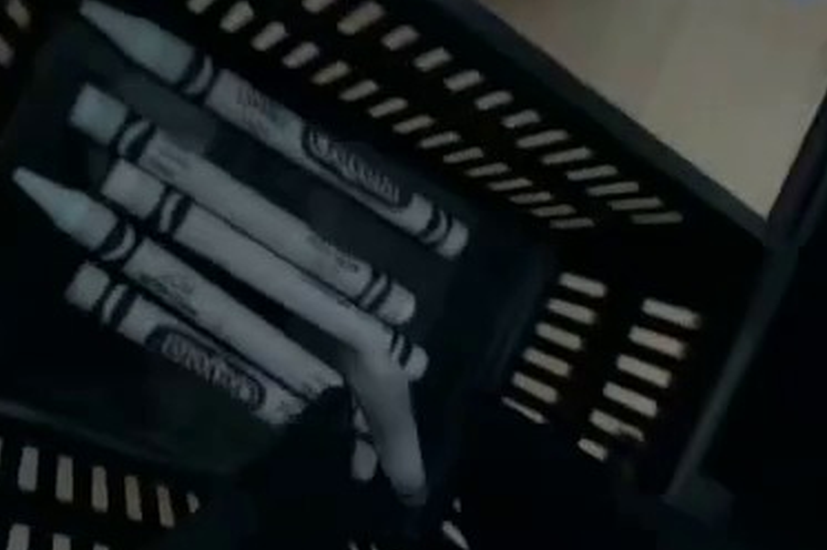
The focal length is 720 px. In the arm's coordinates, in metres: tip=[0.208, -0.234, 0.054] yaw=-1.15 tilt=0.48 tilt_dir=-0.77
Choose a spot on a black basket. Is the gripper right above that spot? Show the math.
Black basket: at (604, 313)
Where the gripper would land: (288, 349)
Gap right in the picture ≈ 0.070 m
Gap up in the picture ≈ 0.006 m
Picture right, in the arm's axes = (cos(yaw), sin(yaw)) = (cos(-1.15), sin(-1.15)) = (0.408, -0.913)
Picture up, in the arm's axes = (-sin(yaw), cos(yaw)) = (0.913, 0.408)
Move = gap right * picture right + gap up * picture up = 0.070 * (0.408, -0.913) + 0.006 * (0.913, 0.408) = (0.034, -0.061) m
Target = tip + move = (0.208, -0.234) + (0.034, -0.061) = (0.242, -0.295) m
Distance to move = sqrt(0.034^2 + (-0.061)^2) = 0.070 m
Lined up (within 0.02 m)? 0.070 >= 0.02, so no
